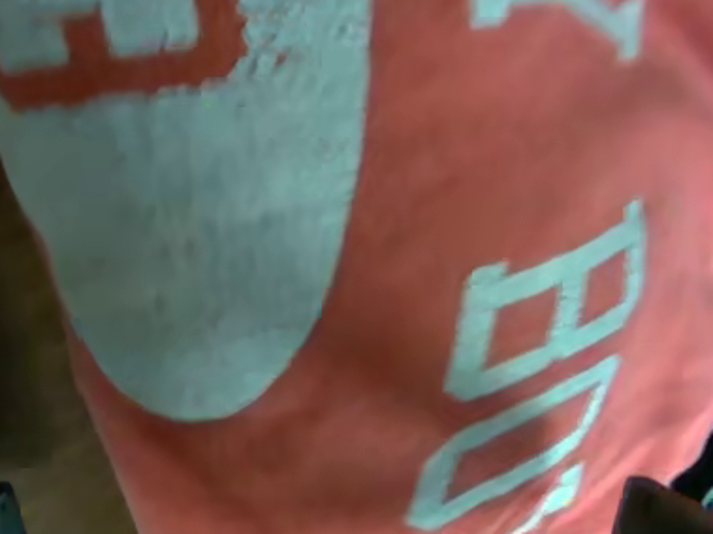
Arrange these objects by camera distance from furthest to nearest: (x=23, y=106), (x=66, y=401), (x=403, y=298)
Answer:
1. (x=66, y=401)
2. (x=403, y=298)
3. (x=23, y=106)

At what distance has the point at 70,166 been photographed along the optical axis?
61mm

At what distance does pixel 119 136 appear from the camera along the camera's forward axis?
0.06 metres

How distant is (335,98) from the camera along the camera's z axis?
0.07m

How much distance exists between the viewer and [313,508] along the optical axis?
0.290 ft

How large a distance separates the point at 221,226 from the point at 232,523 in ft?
0.15

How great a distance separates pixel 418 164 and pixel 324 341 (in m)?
0.03

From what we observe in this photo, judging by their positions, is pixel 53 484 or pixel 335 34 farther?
pixel 53 484

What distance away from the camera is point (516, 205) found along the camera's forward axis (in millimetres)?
89

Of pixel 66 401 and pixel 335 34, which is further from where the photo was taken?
pixel 66 401

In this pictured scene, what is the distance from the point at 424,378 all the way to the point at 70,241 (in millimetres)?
51

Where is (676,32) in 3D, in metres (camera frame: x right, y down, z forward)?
(0.054, -0.040, 0.108)

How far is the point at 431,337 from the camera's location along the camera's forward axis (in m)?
0.09

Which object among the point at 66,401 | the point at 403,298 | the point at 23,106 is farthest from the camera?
the point at 66,401

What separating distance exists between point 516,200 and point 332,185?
1.18 inches

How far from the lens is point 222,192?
0.219ft

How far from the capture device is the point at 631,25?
3.86 inches

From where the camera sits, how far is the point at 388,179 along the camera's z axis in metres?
0.08

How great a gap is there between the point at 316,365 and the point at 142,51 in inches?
1.72

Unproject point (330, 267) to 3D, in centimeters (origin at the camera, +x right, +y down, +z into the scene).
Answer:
(-0.3, 0.0, 7.7)

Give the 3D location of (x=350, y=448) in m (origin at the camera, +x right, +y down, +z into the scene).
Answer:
(-0.001, 0.026, 0.087)

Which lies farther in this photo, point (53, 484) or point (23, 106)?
point (53, 484)
